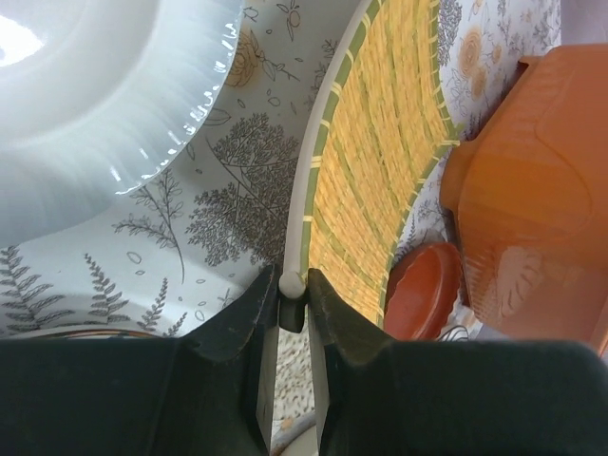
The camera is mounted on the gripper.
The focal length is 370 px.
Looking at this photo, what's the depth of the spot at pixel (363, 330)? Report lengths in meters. 0.085 meters.
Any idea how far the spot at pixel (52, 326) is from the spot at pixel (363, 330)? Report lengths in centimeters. 15.1 centimeters.
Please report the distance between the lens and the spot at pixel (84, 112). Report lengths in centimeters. 12.4 centimeters.
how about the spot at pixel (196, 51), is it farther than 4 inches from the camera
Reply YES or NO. YES.
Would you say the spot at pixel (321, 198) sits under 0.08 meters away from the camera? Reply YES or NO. NO.
